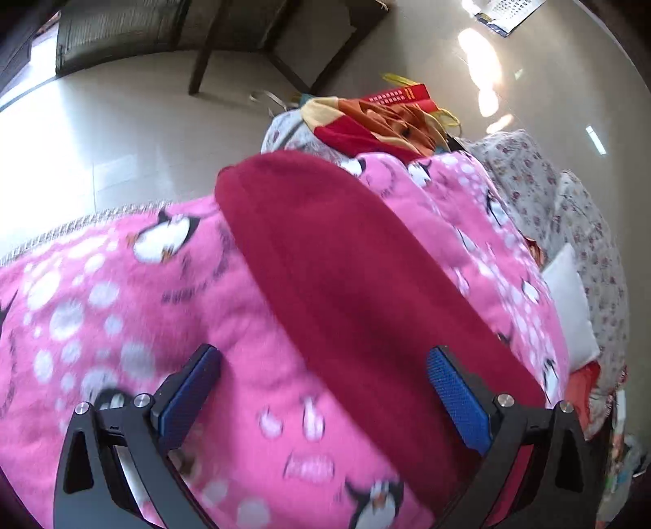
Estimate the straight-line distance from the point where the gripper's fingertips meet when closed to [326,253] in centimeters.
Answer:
4.5

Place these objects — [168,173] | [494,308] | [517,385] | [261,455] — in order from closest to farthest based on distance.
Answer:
1. [261,455]
2. [517,385]
3. [494,308]
4. [168,173]

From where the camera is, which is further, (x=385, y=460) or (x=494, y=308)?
(x=494, y=308)

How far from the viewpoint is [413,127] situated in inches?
15.06

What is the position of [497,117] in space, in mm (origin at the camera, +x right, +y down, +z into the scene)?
(737, -660, 712)

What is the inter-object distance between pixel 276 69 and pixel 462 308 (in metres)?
1.926

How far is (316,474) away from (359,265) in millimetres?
102

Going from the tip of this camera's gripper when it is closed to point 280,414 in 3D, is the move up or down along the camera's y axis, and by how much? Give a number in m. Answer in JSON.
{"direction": "down", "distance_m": 0.023}

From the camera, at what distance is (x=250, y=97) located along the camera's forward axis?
1.024 metres

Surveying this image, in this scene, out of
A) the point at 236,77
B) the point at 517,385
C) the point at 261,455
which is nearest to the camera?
the point at 261,455

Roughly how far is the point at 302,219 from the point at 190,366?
0.096m

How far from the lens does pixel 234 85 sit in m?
1.007

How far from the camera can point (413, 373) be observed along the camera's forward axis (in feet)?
0.361

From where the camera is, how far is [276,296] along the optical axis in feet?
0.391

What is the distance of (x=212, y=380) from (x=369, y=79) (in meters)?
1.483

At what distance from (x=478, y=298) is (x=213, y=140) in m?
0.994

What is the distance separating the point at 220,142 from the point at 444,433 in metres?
1.042

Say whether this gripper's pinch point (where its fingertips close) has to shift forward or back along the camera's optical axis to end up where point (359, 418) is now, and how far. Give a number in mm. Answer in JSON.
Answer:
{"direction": "back", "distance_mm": 33}

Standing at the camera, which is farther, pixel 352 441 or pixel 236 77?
pixel 236 77

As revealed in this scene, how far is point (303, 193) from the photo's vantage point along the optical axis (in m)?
0.147

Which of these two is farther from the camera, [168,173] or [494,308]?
[168,173]

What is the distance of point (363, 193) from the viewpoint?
6.00 inches

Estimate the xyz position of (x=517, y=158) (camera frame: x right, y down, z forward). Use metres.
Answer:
(0.578, -0.343, 0.517)

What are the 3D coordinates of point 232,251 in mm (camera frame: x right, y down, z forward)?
(-47, -11, 123)

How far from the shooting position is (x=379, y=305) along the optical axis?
0.400 ft

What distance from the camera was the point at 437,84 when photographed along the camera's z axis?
32.45 inches

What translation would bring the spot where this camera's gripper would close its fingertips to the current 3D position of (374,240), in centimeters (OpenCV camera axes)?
(2.9, -5.3, 0.7)
